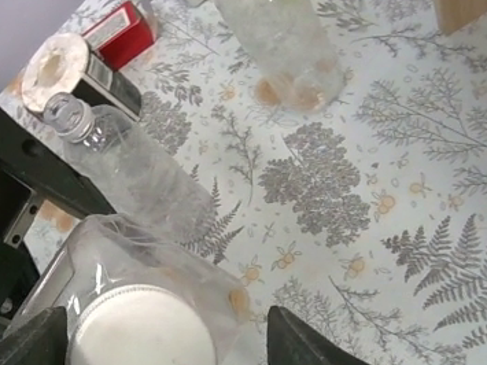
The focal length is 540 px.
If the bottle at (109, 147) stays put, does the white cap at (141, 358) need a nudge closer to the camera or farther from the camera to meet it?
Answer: farther
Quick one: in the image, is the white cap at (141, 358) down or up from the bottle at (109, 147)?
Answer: down
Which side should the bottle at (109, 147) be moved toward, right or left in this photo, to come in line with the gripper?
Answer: right
